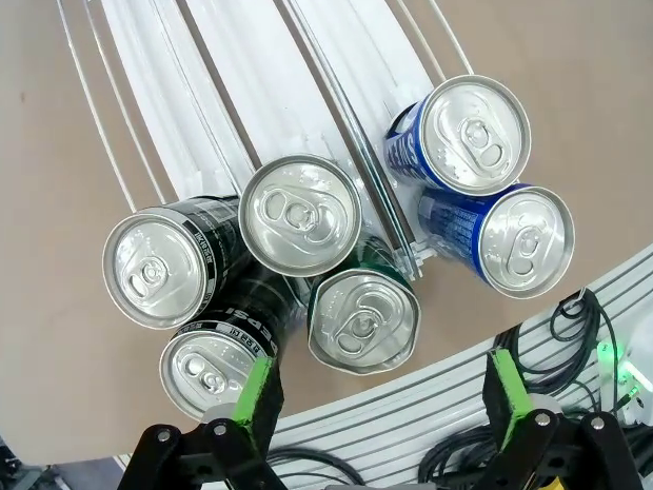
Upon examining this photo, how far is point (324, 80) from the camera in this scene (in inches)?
10.67

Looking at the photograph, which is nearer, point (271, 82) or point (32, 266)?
point (271, 82)

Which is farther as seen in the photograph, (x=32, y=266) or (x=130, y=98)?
(x=32, y=266)

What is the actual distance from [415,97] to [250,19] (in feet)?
0.473

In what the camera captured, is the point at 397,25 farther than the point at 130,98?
No

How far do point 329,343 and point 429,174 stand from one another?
3.36 inches

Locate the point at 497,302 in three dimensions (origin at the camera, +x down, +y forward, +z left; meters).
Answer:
(0.050, 0.307, -0.148)

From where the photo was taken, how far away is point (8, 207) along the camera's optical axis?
0.308m

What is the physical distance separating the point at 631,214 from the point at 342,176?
0.321m

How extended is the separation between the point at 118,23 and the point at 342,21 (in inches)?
7.81

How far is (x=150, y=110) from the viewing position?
0.278m

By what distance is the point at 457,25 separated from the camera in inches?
10.43

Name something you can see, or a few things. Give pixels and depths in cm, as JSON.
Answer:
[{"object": "rack", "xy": [251, 73], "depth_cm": 27.1}]

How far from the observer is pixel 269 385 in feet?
0.410

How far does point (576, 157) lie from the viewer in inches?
11.06

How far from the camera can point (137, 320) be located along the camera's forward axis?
16.1cm

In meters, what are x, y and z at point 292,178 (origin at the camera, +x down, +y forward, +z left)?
(-0.027, 0.153, 0.014)

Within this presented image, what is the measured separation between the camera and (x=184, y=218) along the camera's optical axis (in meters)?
0.157
